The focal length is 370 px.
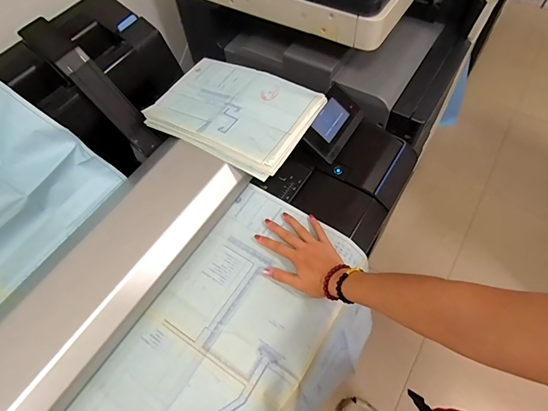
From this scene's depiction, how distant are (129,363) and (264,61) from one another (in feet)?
2.73

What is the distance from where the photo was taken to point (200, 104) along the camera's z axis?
0.74 meters

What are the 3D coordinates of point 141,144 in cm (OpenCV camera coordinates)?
(-28.7, -13.1, 79.0)

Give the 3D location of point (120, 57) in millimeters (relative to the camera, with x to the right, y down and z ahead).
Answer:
(-335, -323, 799)

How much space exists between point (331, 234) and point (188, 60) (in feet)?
2.87

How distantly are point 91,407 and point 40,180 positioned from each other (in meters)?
0.38

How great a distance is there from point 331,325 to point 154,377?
0.30 metres

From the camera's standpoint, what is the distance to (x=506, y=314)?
31.2 cm

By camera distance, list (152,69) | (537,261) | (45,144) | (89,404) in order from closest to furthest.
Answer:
(89,404)
(45,144)
(152,69)
(537,261)

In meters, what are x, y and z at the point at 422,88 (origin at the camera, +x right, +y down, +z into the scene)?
(0.436, -0.343, 1.074)

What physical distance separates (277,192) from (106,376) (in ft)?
1.40

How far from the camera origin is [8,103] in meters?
0.64

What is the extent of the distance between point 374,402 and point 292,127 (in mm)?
1103

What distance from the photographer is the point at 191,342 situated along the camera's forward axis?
0.59 metres

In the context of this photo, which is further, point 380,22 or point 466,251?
point 466,251

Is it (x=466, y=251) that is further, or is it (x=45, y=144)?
(x=466, y=251)

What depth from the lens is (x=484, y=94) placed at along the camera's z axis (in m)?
2.05

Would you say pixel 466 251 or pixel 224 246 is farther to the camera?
pixel 466 251

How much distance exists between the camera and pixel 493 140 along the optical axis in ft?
6.63

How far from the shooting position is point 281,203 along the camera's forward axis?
0.71 m

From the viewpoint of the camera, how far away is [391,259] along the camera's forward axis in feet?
5.40

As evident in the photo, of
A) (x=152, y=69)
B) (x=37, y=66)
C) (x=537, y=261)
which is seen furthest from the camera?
(x=537, y=261)

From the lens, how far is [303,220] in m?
0.69
